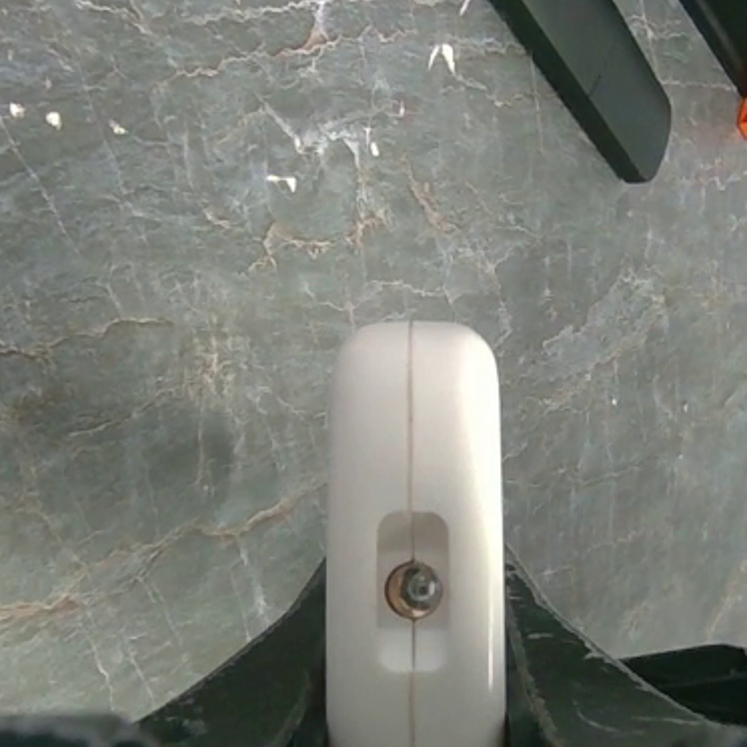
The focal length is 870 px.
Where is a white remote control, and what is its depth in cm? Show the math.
Position in the image: (417, 467)
Edges: (327, 598), (503, 598)
Span in the image = 503 - 327 = 176 px
True span ≈ 1.7 cm
Distance from the camera = focal length · true span / span in the image = 870 · 1.7 / 176 = 8.4 cm
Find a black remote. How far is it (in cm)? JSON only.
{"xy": [573, 55], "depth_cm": 28.0}
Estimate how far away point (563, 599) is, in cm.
35.1
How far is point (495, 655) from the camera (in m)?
0.08
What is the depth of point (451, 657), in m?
0.08
